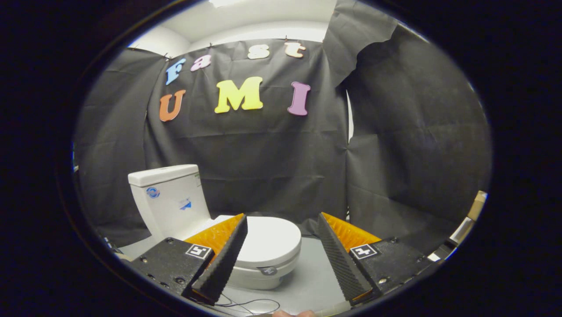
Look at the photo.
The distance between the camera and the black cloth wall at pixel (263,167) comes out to 112 cm.
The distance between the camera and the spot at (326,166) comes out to 106 cm.
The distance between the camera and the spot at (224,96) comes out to 95 cm.
